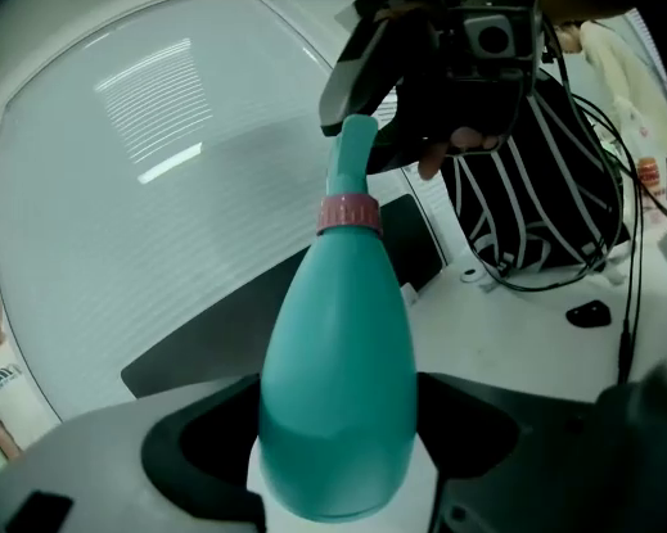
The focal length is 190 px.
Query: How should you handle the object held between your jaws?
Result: Grip its rounded body gently but firmly and keep it upright, so it doesn't slip or get squeezed too hard.
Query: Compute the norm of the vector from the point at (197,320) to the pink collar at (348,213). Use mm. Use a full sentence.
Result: A string stretched from the point at (197,320) to the pink collar at (348,213) would measure 360 millimeters.
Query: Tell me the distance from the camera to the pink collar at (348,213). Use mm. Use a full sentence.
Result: From the lens, the pink collar at (348,213) is about 71 millimeters away.
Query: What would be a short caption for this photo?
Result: Teal bottle between two grippers
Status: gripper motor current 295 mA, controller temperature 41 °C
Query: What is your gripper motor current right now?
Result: My gripper motor current is 295 mA.
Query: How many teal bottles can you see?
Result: There is one teal bottle.
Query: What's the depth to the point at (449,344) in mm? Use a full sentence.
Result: The camera is separated from the point at (449,344) by 280 millimeters.
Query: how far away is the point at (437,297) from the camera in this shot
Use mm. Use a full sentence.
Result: In this image, the depth of the point at (437,297) is roughly 428 millimeters.
